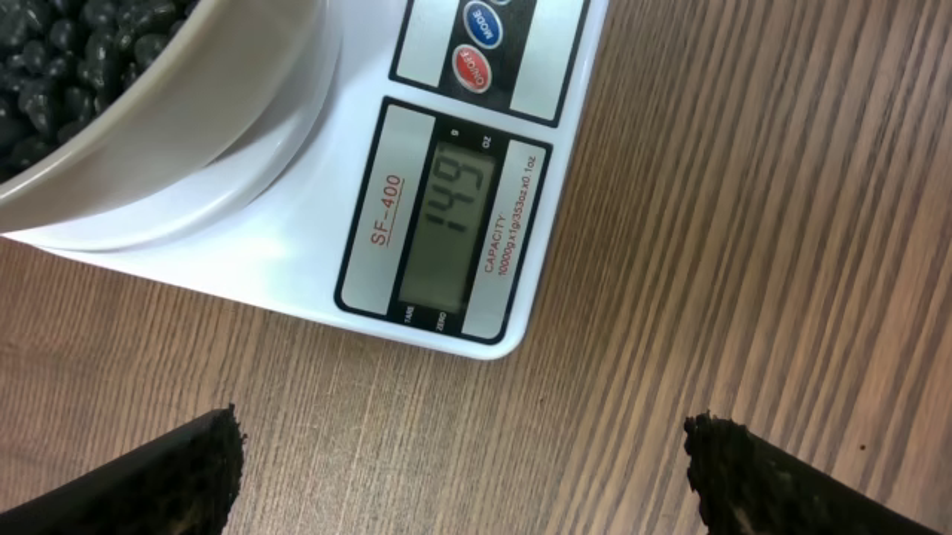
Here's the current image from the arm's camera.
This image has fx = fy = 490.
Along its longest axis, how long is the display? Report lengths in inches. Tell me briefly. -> Roughly 2.0 inches at its longest.
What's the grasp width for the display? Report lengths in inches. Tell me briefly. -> It's about 0.8 inches across.
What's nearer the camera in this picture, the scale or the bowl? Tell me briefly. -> Closer: the bowl
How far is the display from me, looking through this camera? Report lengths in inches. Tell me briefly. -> About 6.0 inches.
